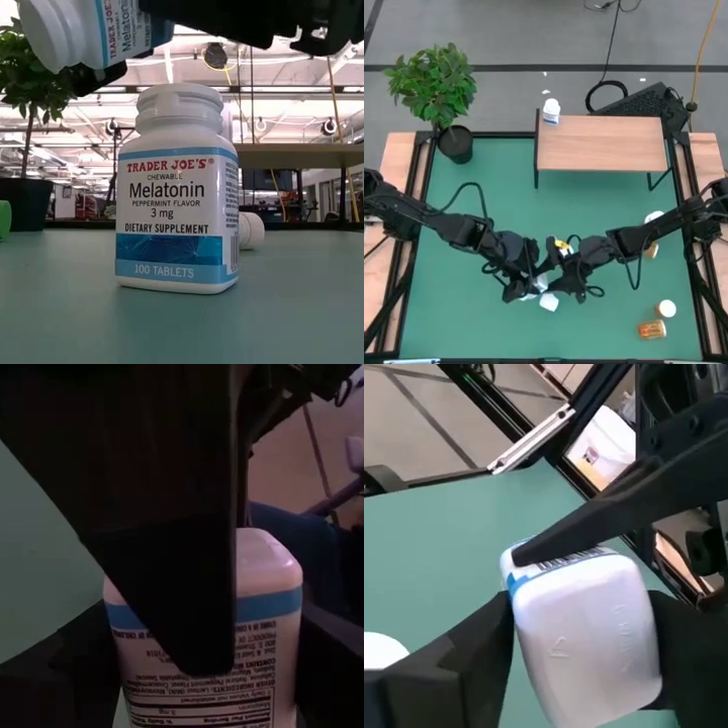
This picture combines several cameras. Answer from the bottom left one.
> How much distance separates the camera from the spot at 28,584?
Roughly 22.3 cm.
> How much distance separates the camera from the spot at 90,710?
Roughly 6.8 cm.
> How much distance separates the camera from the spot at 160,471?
Roughly 5.7 cm.
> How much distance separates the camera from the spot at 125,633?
Roughly 7.6 cm.
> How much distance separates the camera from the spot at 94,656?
Roughly 6.9 cm.
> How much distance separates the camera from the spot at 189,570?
Roughly 6.5 cm.
